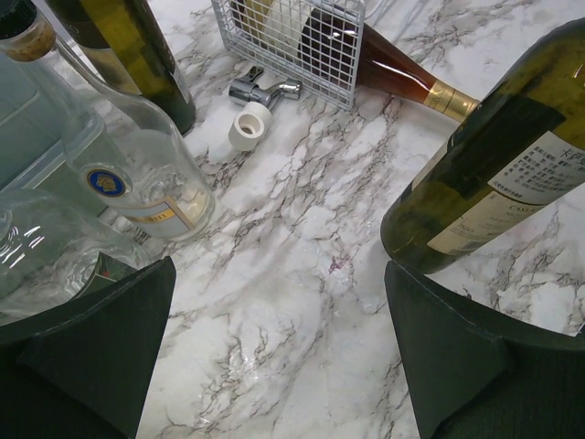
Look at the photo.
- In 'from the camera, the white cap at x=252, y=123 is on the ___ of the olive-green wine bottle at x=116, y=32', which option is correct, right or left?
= right
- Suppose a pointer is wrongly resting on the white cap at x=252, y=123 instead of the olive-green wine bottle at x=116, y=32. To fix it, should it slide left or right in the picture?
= left
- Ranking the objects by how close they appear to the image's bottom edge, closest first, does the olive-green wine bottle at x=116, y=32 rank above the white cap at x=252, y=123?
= no
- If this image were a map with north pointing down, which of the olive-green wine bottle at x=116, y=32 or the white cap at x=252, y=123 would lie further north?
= the white cap
